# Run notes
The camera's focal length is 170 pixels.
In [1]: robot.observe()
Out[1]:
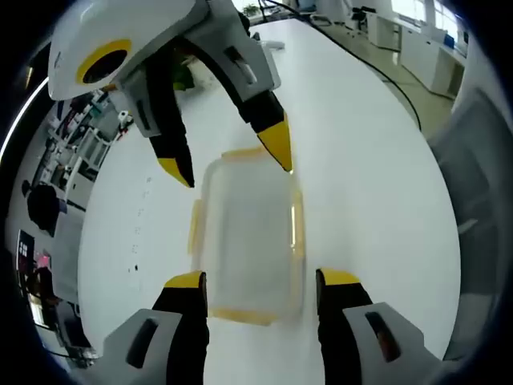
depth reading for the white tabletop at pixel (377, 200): 8 inches
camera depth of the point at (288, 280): 7 inches
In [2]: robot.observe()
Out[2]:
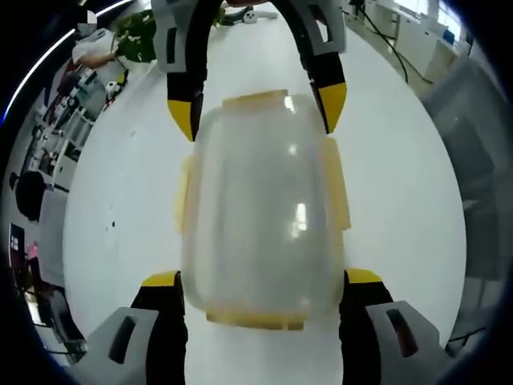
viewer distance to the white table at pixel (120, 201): 10 inches
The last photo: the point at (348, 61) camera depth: 9 inches
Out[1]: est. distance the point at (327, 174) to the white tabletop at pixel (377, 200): 3 inches
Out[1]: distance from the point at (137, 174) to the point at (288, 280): 18 inches
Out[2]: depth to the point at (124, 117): 14 inches
